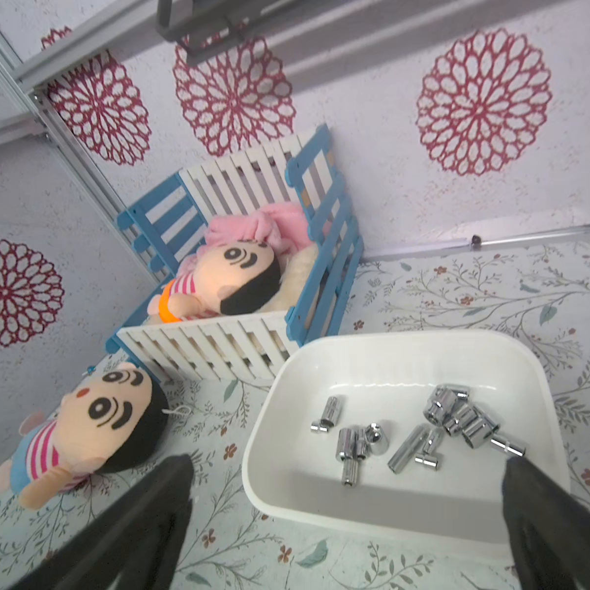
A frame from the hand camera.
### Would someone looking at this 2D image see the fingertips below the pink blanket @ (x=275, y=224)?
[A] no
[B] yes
B

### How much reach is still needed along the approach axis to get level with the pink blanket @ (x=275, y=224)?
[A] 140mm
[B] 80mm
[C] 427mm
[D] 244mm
C

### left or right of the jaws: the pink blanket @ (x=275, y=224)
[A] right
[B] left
B

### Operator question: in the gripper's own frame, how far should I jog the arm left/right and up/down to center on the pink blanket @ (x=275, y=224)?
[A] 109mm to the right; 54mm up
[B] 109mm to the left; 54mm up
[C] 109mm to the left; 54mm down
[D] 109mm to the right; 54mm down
C

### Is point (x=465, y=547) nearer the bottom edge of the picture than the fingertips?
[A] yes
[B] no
A

